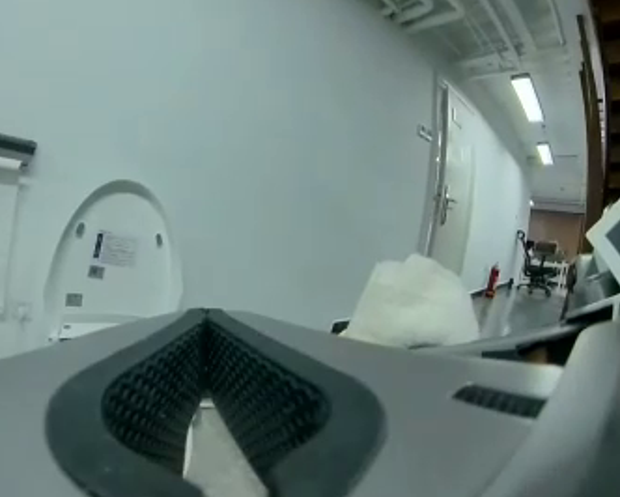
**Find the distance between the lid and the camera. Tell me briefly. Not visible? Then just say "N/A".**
I'd estimate 2.4ft.

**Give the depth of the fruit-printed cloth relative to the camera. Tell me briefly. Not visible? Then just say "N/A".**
N/A

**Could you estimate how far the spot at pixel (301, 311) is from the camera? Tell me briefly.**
5.3ft from the camera.

